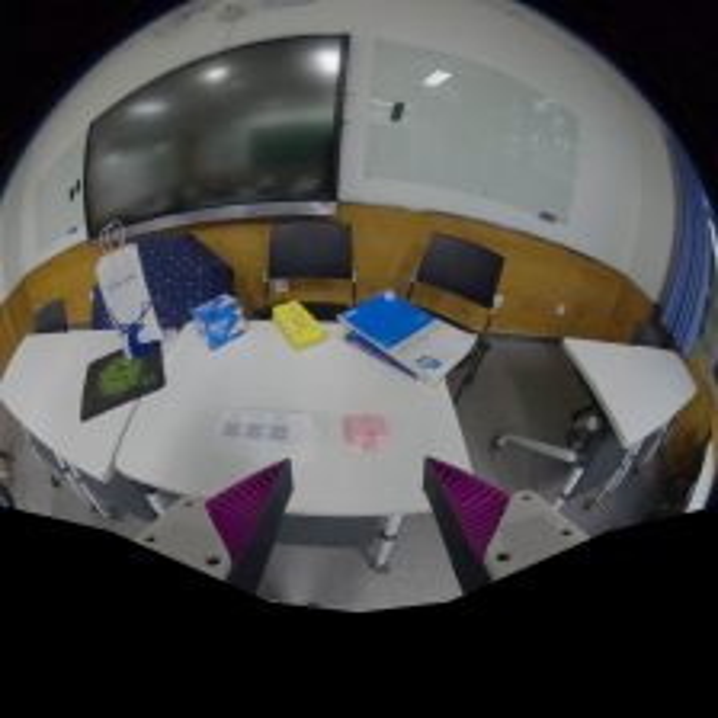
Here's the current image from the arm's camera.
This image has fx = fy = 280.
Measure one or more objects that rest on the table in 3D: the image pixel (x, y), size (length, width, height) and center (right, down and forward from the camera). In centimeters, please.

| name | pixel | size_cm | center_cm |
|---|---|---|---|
| pink box | [363, 431] | [7.1, 4.3, 2.8] | [1.2, 13.4, 49.4] |

